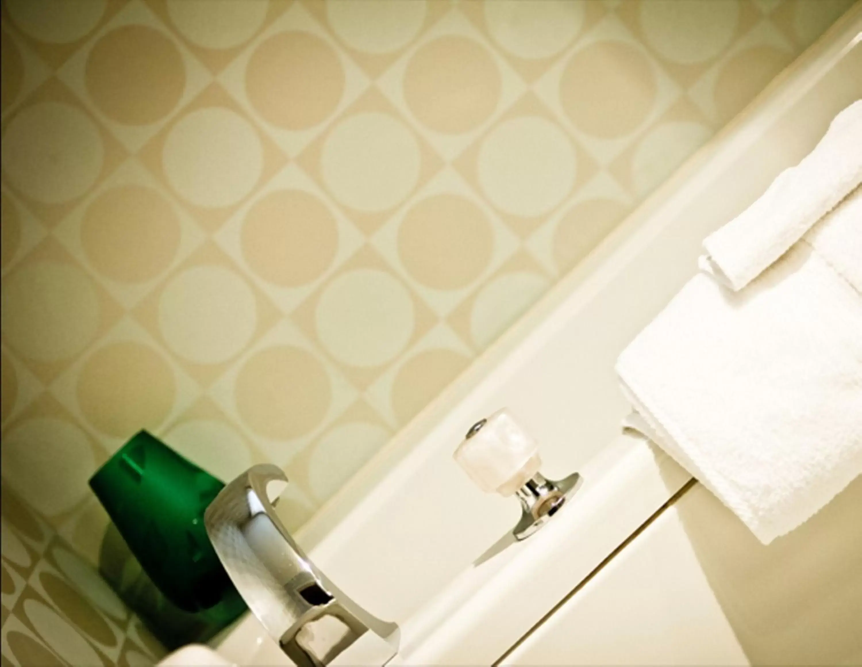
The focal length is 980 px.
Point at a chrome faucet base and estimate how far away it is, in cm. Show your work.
Location: (542, 501)
Edges: (512, 532), (577, 473)
Span in pixels = √((577 - 512)² + (532 - 473)²) = 88 px
True span ≈ 5.2 cm
Distance = focal length · true span / span in pixels = 980 · 5.2 / 88 = 57.9 cm
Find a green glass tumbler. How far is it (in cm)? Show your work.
Location: (167, 525)
Edges: (124, 444), (222, 624)
Span in pixels = √((222 - 124)² + (624 - 444)²) = 205 px
True span ≈ 14.3 cm
Distance = focal length · true span / span in pixels = 980 · 14.3 / 205 = 68.4 cm
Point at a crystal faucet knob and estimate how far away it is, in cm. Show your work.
Location: (513, 470)
Edges: (471, 427), (554, 513)
Span in pixels = √((554 - 471)² + (513 - 427)²) = 120 px
True span ≈ 6.8 cm
Distance = focal length · true span / span in pixels = 980 · 6.8 / 120 = 55.5 cm
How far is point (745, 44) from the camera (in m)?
0.744
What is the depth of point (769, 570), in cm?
54.1
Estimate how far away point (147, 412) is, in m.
0.766
